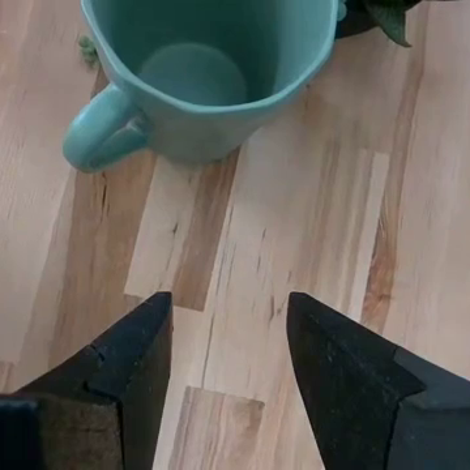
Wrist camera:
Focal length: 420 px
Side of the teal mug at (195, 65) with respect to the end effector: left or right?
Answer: left
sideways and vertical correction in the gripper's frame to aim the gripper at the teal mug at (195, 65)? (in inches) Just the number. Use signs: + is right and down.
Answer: -0.5, -2.6
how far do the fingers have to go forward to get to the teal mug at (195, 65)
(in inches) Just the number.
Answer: 6.3
